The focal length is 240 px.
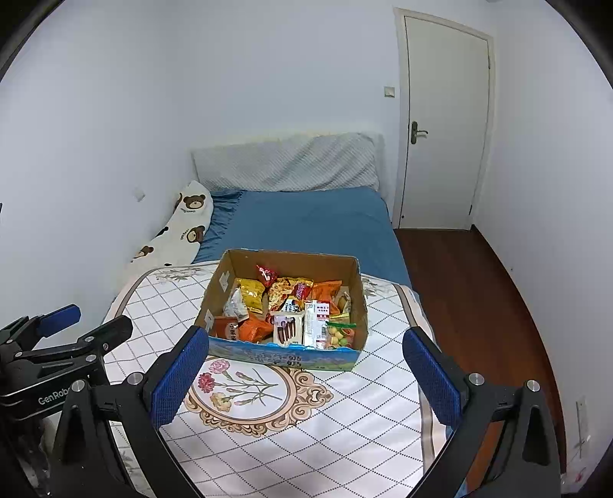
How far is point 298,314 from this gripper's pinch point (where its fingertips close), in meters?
0.380

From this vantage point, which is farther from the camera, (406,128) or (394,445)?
(406,128)

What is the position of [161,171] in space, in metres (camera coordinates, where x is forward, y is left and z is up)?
(1.335, 0.986, 0.600)

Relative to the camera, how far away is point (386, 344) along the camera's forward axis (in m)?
0.478

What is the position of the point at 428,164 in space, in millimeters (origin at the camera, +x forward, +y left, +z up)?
(1602, -982, 754)

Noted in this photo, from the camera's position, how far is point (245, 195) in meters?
1.763

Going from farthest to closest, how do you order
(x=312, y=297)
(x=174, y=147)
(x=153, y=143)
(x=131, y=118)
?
(x=174, y=147) → (x=153, y=143) → (x=131, y=118) → (x=312, y=297)

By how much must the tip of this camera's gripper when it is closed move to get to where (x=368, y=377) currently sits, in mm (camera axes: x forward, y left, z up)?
(302, -128, -208)

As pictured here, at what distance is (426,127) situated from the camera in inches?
56.16

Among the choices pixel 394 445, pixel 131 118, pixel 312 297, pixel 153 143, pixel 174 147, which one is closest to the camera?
pixel 394 445

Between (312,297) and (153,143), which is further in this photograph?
(153,143)

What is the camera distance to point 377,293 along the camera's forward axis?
0.609m

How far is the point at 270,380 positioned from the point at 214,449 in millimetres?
208

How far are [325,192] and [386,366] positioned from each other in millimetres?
1447

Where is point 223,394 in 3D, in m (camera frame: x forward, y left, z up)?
(0.420, 0.174, -0.287)

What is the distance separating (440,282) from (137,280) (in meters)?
1.728

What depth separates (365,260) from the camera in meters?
1.140

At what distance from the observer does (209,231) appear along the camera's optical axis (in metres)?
1.461

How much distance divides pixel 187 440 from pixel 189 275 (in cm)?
46.4

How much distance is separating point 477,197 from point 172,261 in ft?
7.938

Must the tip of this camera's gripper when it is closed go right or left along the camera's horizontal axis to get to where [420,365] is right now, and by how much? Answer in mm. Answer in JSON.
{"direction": "right", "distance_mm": 50}

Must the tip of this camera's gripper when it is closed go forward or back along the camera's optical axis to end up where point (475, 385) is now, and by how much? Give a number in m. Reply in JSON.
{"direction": "back", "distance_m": 0.069}

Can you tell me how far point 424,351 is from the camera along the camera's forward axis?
3.44 inches

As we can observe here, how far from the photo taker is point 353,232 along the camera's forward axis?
1317mm

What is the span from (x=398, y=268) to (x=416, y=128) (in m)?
1.161

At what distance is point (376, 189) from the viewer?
5.645ft
